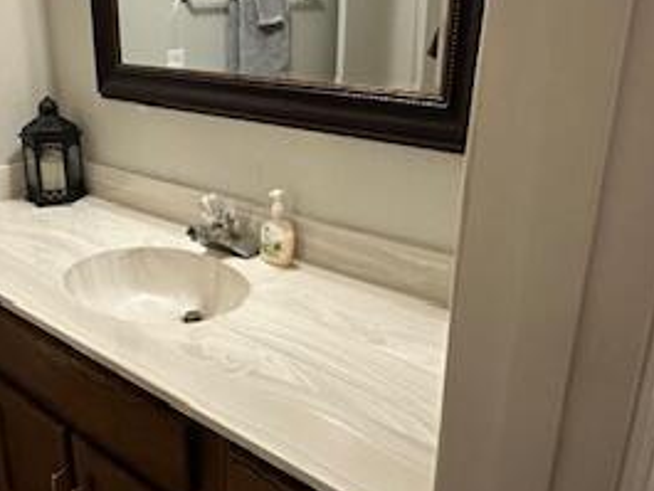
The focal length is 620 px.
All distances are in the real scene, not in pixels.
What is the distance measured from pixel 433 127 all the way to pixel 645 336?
2.34 ft

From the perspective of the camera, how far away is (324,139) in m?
1.26

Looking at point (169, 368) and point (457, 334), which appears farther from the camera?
point (169, 368)

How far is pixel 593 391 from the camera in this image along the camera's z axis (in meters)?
0.46

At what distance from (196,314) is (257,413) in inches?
21.5

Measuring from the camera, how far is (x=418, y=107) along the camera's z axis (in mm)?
1098

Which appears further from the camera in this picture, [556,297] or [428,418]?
[428,418]

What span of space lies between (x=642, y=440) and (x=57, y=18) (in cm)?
168

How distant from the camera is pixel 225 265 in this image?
1337mm

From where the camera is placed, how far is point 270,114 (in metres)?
1.27

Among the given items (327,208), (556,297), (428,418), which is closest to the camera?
(556,297)

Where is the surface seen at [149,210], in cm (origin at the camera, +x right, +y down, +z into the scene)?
(-49, -10, 159)

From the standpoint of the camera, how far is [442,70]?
3.48ft

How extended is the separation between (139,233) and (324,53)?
64cm

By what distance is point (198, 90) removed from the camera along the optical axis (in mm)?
1369

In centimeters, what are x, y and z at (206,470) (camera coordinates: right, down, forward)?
(-19, 33, 93)

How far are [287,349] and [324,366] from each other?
0.24 ft

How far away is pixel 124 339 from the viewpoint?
100 centimetres

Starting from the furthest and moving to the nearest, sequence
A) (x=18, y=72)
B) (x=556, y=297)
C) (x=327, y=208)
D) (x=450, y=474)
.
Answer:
(x=18, y=72), (x=327, y=208), (x=450, y=474), (x=556, y=297)

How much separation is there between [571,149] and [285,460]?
544 millimetres

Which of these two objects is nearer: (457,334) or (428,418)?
(457,334)

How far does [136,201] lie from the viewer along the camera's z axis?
5.26 feet

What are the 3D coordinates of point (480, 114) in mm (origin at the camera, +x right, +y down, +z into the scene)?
(97, -90, 431)
